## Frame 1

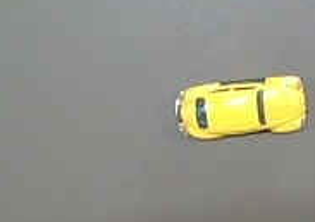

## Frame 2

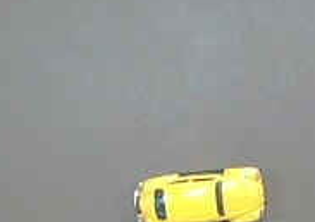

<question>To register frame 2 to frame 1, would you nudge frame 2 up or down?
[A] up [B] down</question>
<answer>A</answer>
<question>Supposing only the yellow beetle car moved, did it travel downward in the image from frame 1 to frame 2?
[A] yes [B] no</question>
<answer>A</answer>
